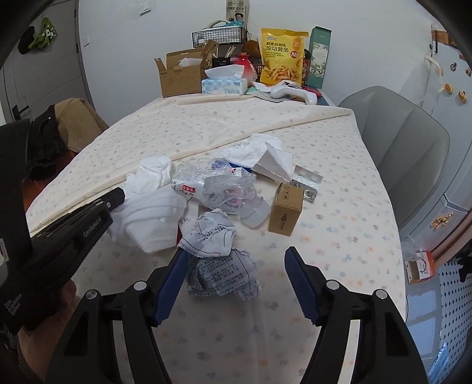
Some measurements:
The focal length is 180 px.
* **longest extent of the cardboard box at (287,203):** 0.053 meters
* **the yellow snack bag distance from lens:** 0.586 meters
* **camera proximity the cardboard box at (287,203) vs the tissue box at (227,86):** the cardboard box
